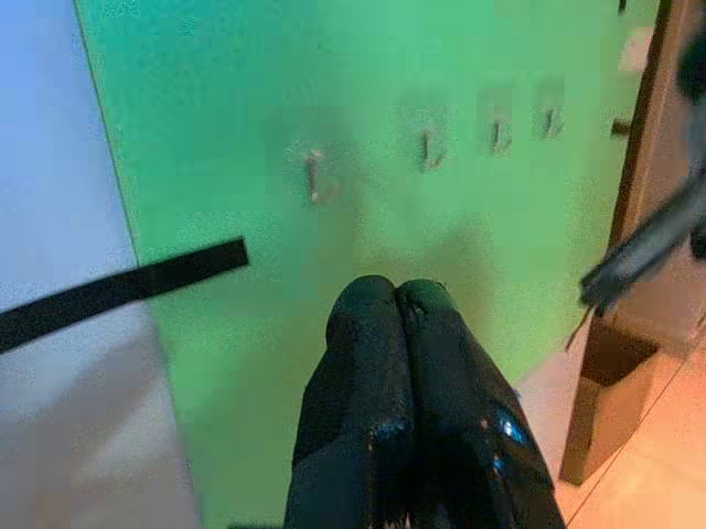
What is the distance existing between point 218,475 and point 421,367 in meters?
0.25

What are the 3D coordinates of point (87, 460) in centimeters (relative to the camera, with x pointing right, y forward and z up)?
(-13.1, 21.8, -9.4)

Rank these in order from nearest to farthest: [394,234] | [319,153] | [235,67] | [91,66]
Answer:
[91,66] < [235,67] < [319,153] < [394,234]

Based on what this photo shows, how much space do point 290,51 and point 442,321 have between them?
20.7cm

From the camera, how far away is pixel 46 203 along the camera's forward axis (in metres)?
0.18

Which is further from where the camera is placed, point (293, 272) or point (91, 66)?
point (293, 272)

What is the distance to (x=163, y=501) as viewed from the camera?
9.86 inches

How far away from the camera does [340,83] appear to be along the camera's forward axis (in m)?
0.26

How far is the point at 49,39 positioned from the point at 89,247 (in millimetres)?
83

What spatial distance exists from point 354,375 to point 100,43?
7.45 inches

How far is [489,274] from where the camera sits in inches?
16.81

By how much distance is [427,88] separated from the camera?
0.31 metres

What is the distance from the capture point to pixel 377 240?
1.013 feet

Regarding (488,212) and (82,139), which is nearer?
(82,139)

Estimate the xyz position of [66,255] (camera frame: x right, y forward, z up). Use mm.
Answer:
(-125, 192, 5)

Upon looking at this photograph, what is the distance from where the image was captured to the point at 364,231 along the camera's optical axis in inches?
11.76

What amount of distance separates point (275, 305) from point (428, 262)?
14.1 centimetres

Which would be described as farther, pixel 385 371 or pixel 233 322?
pixel 233 322

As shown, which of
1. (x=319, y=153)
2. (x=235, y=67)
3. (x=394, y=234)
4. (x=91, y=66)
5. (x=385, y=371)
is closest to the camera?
(x=385, y=371)

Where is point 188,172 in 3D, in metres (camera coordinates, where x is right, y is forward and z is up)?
(-0.081, 0.215, 0.045)

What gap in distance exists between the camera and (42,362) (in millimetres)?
195

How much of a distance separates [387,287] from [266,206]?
17.4 cm

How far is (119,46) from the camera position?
0.18 metres
